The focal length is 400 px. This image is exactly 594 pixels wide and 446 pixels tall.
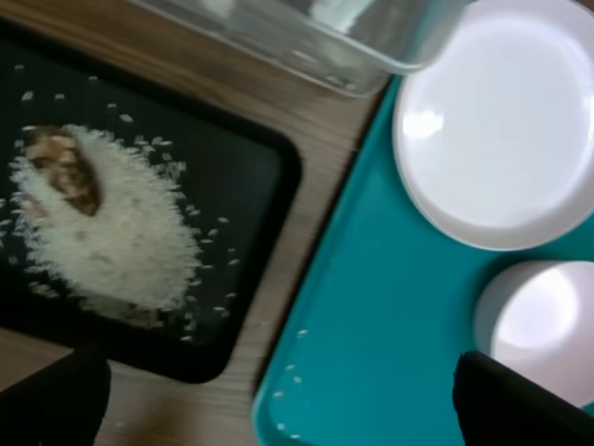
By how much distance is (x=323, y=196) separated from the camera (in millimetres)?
311

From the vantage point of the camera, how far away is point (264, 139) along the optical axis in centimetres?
29.3

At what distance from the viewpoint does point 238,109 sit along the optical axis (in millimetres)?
291

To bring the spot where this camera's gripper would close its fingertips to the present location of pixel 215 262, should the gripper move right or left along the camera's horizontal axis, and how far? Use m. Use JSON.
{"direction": "left", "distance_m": 0.058}

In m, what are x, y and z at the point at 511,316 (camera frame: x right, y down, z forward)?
(0.181, 0.079, 0.342)

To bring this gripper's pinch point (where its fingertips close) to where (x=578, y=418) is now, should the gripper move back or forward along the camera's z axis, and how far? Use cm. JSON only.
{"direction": "back", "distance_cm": 3.1}

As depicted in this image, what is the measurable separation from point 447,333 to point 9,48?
0.393 m

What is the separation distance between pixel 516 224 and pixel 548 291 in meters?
0.068

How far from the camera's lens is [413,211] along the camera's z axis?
322 millimetres

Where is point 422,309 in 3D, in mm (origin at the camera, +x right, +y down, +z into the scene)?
(105, 72, 338)

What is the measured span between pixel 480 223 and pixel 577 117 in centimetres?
11.2

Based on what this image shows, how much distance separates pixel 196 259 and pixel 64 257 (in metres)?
0.094

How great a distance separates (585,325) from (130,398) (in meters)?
0.386

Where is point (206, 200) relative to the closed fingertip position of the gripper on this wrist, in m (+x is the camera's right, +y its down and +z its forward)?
(-0.063, -0.051, 0.201)

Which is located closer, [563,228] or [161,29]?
[161,29]

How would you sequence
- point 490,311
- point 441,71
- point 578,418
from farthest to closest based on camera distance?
point 490,311
point 441,71
point 578,418

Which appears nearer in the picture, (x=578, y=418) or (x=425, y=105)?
(x=578, y=418)

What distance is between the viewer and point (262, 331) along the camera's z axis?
1.059ft

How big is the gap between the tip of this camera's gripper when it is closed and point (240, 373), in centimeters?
25.1

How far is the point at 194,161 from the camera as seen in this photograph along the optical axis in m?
0.290

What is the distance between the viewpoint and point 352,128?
1.002 feet

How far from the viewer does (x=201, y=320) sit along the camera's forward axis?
0.311 meters

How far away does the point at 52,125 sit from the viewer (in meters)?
0.272

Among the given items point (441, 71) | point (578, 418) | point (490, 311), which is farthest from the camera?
point (490, 311)

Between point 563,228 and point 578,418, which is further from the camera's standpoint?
point 563,228

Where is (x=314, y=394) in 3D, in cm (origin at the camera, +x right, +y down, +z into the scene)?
(1.5, 14.4, 33.8)

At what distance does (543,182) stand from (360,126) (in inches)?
6.18
